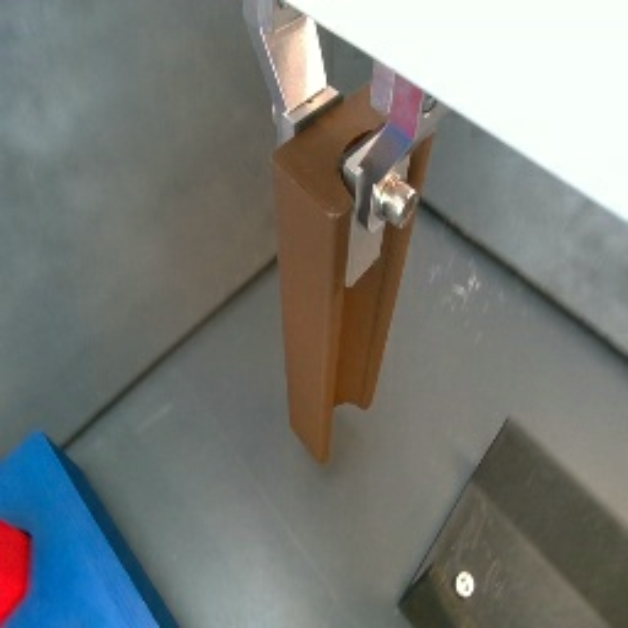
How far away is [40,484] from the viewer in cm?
21.1

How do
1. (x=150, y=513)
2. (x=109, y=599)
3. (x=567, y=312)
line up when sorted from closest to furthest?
1. (x=109, y=599)
2. (x=150, y=513)
3. (x=567, y=312)

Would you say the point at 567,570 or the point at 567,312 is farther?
the point at 567,312

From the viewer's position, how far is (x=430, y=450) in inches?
10.61

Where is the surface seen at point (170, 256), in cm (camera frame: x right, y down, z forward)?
(-10.6, -3.5, 29.8)

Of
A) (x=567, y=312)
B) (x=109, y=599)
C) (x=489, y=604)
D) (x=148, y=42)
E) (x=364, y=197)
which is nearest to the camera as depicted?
(x=364, y=197)

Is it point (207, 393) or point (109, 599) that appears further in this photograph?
point (207, 393)

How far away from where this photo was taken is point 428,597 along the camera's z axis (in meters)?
0.180

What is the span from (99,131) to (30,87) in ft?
0.138

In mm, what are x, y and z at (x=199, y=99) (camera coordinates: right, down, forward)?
(-85, -130, 304)

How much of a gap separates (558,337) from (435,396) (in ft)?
0.377

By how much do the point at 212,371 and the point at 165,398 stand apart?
37 mm

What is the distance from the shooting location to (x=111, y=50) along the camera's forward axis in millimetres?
272

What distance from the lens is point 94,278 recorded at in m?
0.272

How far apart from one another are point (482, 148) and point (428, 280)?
0.344 ft

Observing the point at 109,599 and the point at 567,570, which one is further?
the point at 567,570

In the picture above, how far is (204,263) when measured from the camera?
31.2 centimetres

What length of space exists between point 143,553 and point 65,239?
6.55 inches

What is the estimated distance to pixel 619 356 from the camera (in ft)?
0.984

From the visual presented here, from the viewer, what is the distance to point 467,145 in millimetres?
352

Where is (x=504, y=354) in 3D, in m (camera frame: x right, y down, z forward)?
(0.157, 0.023, 0.304)

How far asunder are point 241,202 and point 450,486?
0.230 metres

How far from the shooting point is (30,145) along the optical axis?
0.251 m
